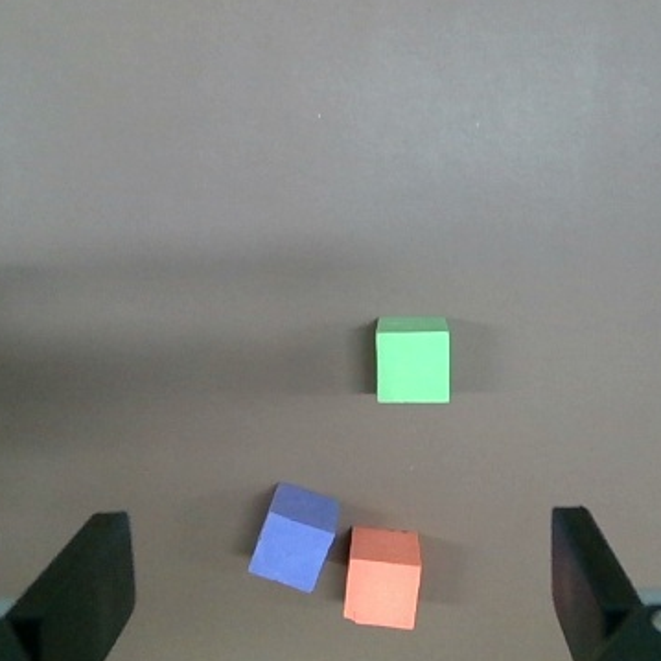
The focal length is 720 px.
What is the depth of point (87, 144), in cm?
61.1
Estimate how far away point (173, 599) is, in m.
0.664
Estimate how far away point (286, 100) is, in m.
0.611
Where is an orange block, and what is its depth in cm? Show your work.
Position in the image: (383, 555)
Edge pixels: (349, 574), (419, 581)
Size in the image = √((419 - 349)² + (581 - 574)²) = 70 px
True size ≈ 6.0 cm
Distance from the camera = focal length × true size / size in the image = 720 × 6.0 / 70 = 61.7 cm
